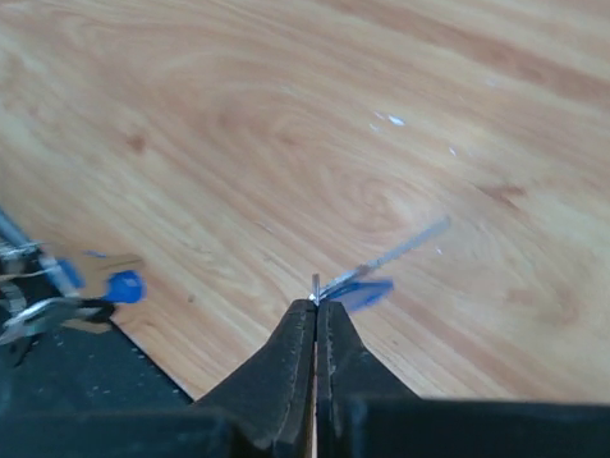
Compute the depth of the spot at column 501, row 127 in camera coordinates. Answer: Approx. 28.5cm
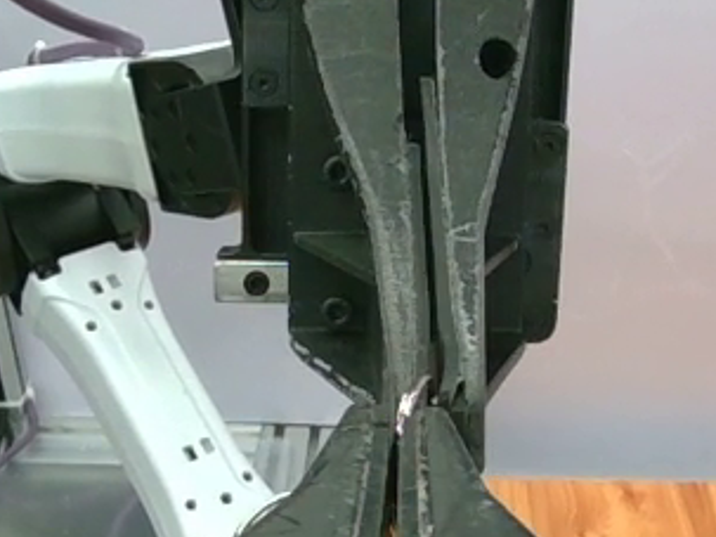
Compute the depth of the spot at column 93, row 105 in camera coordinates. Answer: Approx. 42.8cm
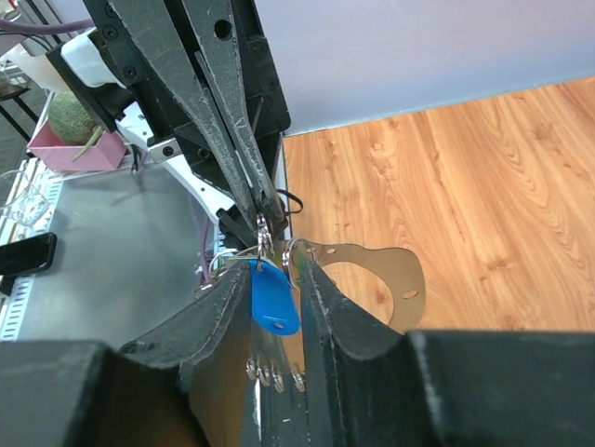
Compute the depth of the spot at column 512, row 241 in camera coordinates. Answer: Approx. 58.1cm
